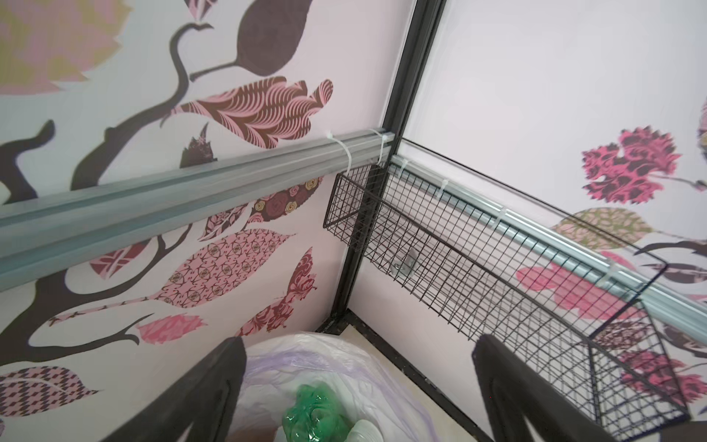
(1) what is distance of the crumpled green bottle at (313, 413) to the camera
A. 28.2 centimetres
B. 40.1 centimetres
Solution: A
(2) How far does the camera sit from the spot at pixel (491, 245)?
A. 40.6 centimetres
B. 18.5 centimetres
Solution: A
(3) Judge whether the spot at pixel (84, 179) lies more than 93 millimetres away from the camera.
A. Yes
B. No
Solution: A
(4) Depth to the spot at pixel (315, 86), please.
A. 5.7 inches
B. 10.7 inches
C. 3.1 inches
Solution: B
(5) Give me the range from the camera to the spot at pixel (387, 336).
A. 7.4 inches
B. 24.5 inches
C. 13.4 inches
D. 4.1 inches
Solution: B
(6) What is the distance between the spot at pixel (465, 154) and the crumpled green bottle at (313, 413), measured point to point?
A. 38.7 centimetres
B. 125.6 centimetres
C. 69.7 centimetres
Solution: A
